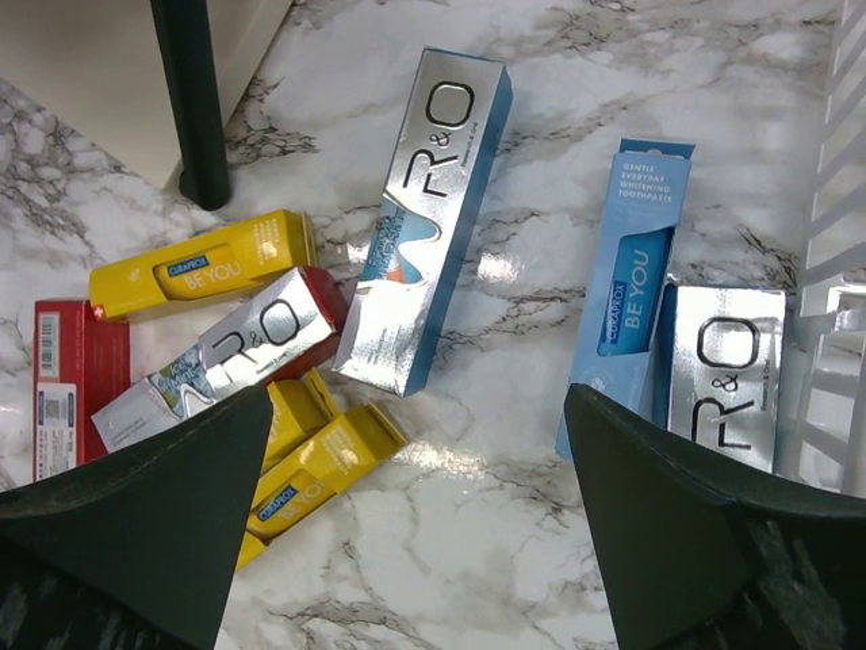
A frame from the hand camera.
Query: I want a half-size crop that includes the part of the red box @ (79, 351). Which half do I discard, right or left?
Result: right
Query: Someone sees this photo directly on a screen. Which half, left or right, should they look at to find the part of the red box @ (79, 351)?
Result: left
